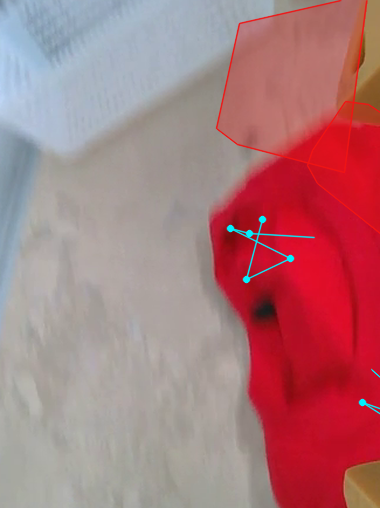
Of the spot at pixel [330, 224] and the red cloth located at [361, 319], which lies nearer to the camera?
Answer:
The red cloth located at [361, 319]
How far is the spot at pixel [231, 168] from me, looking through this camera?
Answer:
40.8 centimeters
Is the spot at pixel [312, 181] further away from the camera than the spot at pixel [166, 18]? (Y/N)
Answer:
N
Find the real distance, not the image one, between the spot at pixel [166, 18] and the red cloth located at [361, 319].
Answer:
33.9 centimeters
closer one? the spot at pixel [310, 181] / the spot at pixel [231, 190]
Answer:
The spot at pixel [310, 181]
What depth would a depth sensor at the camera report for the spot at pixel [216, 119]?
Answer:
45.8 centimeters
